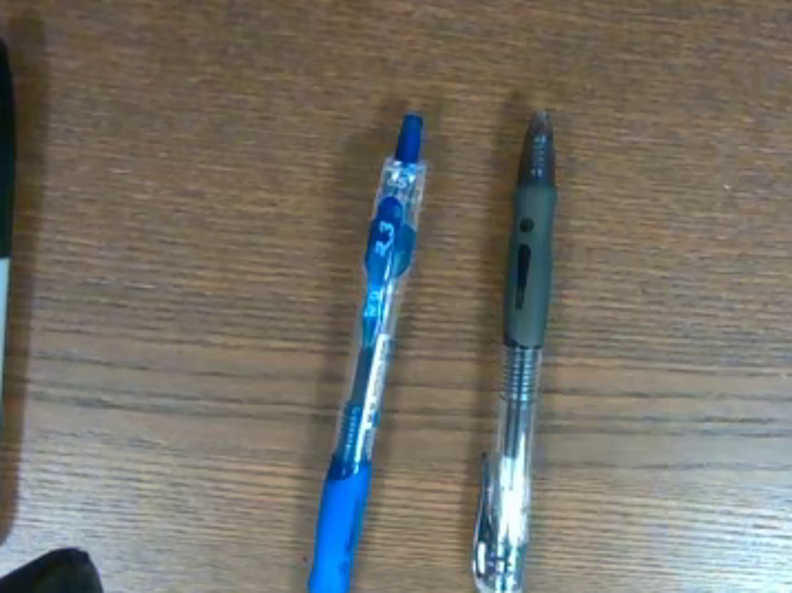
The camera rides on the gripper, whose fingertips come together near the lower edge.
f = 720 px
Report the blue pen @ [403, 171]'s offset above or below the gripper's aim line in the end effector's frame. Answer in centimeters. You'd move 3.1 cm up.
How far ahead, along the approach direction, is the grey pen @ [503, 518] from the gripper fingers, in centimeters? 8.0 cm or so.
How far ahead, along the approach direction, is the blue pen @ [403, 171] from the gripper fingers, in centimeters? 9.9 cm or so.
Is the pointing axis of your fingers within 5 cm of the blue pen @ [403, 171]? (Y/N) Y
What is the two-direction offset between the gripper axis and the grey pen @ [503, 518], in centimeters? You'd move 1.3 cm right and 5.7 cm down.
